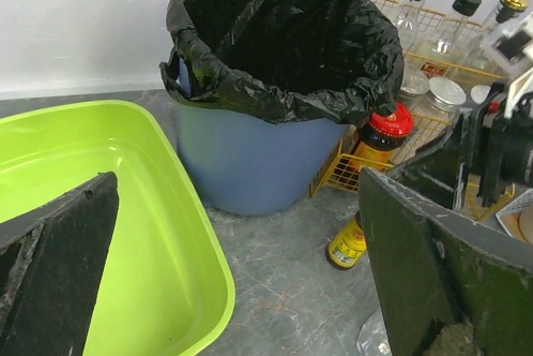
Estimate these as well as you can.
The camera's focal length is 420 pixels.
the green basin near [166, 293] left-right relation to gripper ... Left
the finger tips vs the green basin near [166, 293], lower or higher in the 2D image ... Higher
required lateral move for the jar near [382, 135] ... Right
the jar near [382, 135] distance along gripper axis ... 25.3 cm
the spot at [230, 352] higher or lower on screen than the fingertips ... Lower
